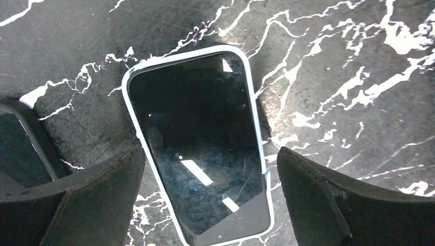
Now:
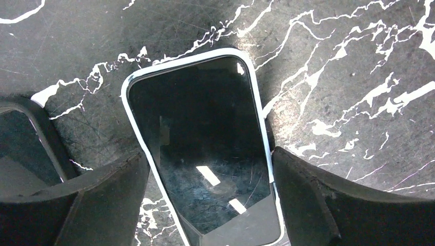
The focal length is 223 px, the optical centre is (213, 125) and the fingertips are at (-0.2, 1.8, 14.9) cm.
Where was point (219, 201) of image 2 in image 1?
[213, 192]
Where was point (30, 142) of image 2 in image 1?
[19, 143]
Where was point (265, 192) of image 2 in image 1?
[257, 183]
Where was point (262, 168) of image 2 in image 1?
[255, 160]
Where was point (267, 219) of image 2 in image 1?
[258, 209]
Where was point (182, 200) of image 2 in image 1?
[177, 191]
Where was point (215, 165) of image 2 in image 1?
[210, 157]
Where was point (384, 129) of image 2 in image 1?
[358, 119]
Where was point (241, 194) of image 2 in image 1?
[234, 185]
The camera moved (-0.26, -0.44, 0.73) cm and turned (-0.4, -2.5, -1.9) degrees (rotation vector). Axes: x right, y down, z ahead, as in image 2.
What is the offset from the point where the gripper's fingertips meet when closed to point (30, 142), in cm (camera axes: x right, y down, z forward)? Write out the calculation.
Same point in image 1: (19, 143)
Lens distortion: small
With the camera's turn undone = (19, 143) rotated by (0.4, 2.5, 1.9) degrees = (35, 135)
Shift in y = 135 − 142 = -7 px, too small to triangulate
Depth ≈ 13.5 cm
Right of the camera ≈ -11.3 cm
Down from the camera ≈ 1.1 cm
Offset = (right, down, depth) − fingertips = (-11.3, 1.1, 13.5) − (-0.2, 1.8, 14.9) = (-11.1, -0.7, -1.4) cm
Between the fingers? no
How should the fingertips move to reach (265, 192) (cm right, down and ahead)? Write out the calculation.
Same point in image 1: (257, 183)
Lens distortion: small
With the camera's turn undone = (257, 183) rotated by (0.4, 2.5, 1.9) degrees = (265, 183)
Shift in y = 183 − 192 = -9 px, too small to triangulate
Depth ≈ 15.8 cm
Right of the camera = (x − centre x) × depth / focal length = (265 − 213) × 15.8 / 223 = 3.7 cm
Down from the camera = (y − centre y) × depth / focal length = (192 − 125) × 15.8 / 223 = 4.7 cm
Offset = (right, down, depth) − fingertips = (3.7, 4.7, 15.8) − (-0.2, 1.8, 14.9) = (3.9, 2.9, 0.9) cm
Between the fingers? no
